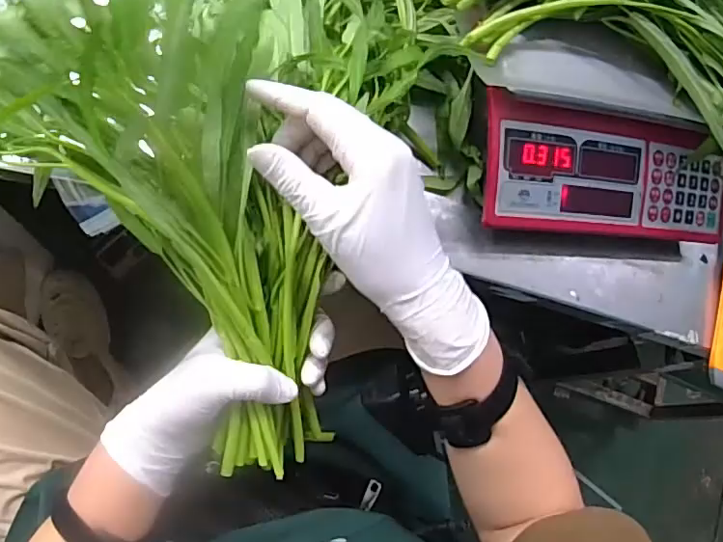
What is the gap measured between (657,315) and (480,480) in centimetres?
30.1

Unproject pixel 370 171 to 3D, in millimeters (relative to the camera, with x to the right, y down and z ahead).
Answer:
(6, -51, 307)

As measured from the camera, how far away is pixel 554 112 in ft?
1.533

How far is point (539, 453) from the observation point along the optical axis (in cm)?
37.7

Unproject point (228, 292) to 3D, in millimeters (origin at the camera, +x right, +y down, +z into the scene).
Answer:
(-78, 13, 340)

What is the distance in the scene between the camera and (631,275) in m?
0.559

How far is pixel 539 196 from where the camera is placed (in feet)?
1.610

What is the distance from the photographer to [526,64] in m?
0.445

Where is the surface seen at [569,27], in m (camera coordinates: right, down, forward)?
(0.191, -0.203, 0.459)

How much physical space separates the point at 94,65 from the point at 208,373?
19.0cm

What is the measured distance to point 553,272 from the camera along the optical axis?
20.99 inches

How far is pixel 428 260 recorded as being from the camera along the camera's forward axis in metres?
0.331

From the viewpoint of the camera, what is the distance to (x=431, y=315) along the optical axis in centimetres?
33.1

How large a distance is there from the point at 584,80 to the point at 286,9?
0.249m

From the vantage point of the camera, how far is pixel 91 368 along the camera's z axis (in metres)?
0.789
